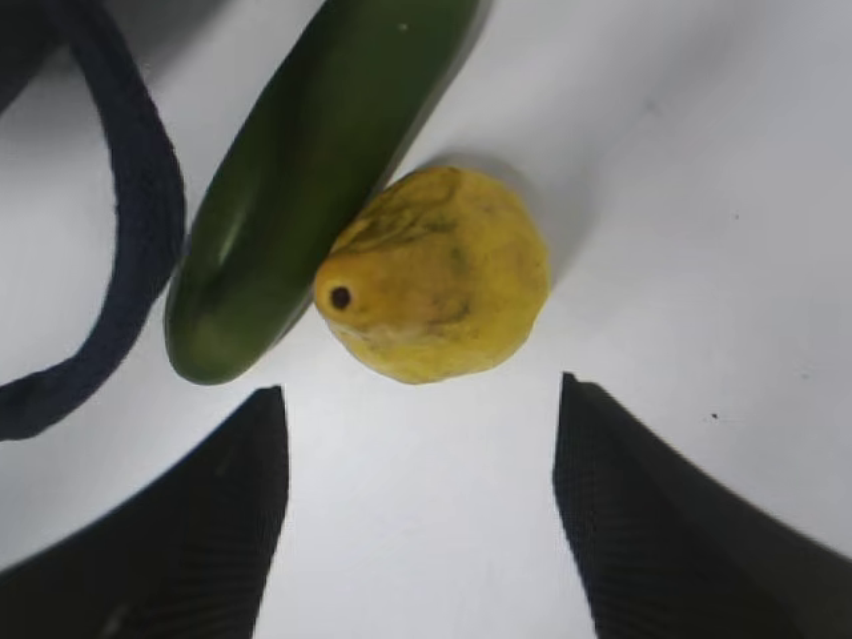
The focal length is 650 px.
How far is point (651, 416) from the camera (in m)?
0.239
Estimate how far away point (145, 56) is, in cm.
24.6
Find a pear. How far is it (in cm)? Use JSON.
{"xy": [441, 272], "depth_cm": 17.0}
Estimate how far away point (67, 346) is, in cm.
26.2
